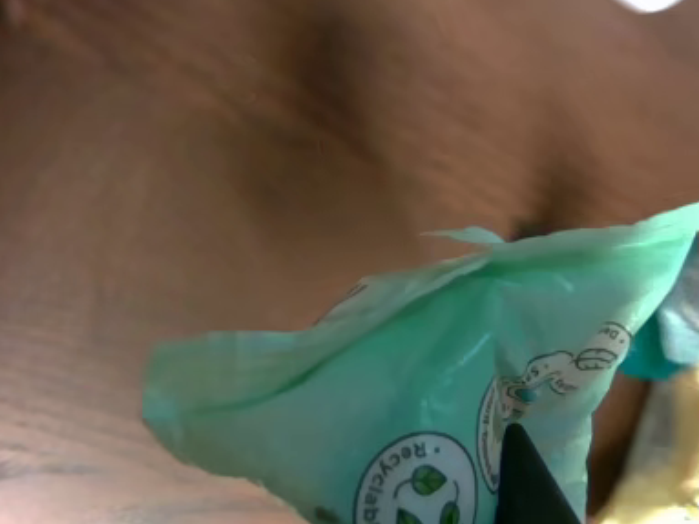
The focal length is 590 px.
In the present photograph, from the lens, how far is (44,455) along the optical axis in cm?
28.8

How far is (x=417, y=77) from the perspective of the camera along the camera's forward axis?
1.201ft

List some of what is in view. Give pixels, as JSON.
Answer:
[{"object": "packet", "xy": [453, 360]}]

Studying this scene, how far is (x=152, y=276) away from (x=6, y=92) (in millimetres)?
106

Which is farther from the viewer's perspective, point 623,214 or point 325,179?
point 623,214

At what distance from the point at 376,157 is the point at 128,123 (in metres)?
0.132

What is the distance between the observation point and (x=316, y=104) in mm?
344

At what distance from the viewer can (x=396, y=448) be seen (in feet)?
0.223

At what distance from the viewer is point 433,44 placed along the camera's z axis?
1.222 ft

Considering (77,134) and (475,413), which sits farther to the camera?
(77,134)

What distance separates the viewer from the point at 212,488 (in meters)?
0.307

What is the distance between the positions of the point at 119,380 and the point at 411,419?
260 millimetres

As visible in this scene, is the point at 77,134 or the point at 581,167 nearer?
the point at 77,134

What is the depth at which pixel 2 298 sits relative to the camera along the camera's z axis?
0.949ft

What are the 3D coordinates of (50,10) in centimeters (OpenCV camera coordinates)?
(-14.3, -12.2, 30.7)

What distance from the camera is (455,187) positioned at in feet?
1.206

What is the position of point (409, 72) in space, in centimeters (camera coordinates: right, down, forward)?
(3.8, -11.8, 36.5)
